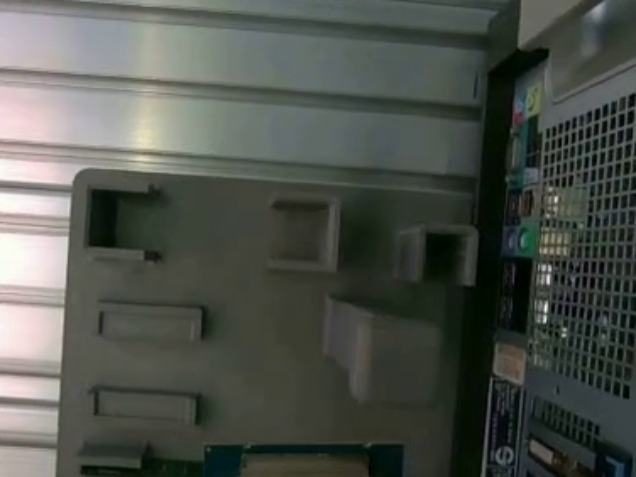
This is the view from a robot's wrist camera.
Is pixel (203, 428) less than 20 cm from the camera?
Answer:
No.
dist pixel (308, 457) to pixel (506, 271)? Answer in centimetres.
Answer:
Just about 23 cm.
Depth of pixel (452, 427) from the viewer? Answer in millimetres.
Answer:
Maybe 369 mm.
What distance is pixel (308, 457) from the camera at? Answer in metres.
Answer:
0.15 m, roughly.
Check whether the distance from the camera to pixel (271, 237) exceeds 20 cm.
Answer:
Yes.
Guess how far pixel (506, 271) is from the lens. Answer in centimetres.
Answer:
The camera is 36 cm from pixel (506, 271).
